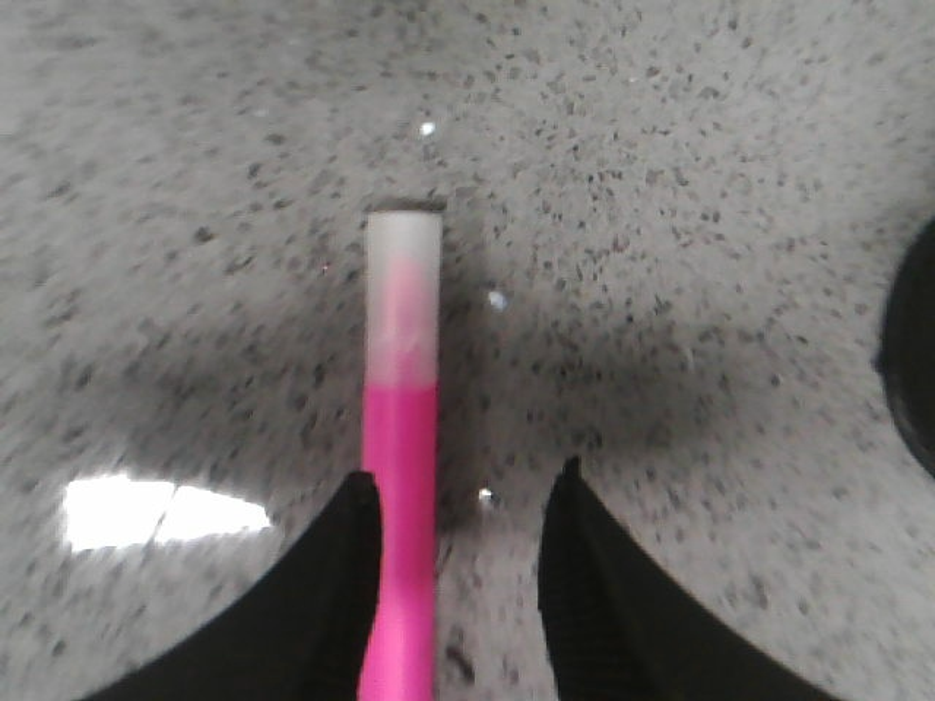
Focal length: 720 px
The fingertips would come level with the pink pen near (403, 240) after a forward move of 46 millimeters.
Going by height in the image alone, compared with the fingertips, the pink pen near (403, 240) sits higher.
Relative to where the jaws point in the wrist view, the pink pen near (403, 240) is 36 millimeters up.
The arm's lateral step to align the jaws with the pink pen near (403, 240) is 12 millimeters left.
